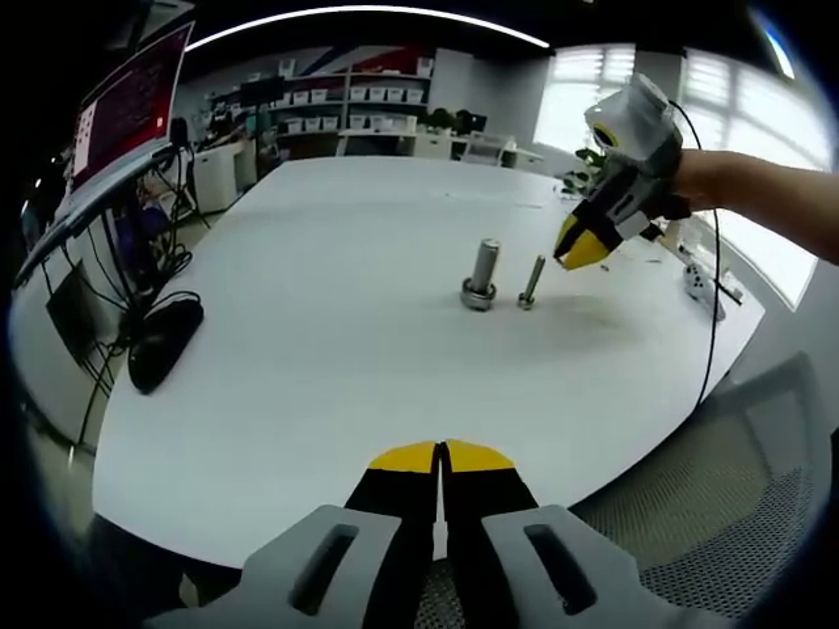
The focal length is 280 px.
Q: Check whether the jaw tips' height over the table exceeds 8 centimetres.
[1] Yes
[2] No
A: 2
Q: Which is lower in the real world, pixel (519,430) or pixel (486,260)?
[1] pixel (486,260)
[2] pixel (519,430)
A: 2
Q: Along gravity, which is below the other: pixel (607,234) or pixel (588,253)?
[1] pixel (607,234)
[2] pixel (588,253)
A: 2
